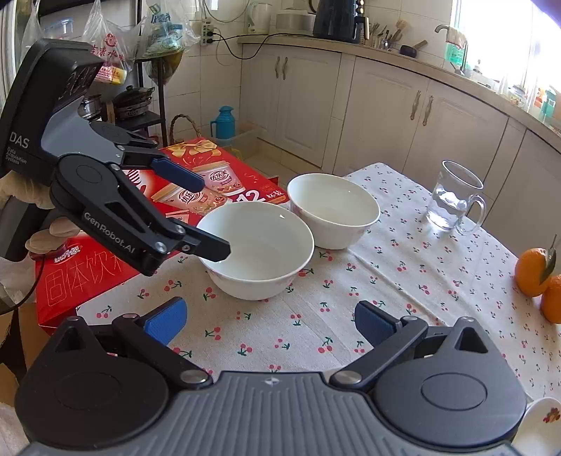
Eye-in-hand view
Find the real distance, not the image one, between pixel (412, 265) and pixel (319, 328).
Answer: Approx. 161 mm
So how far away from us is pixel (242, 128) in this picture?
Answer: Approx. 1654 mm
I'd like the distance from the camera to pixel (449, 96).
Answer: Approx. 749 mm
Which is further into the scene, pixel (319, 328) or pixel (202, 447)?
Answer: Pixel (319, 328)
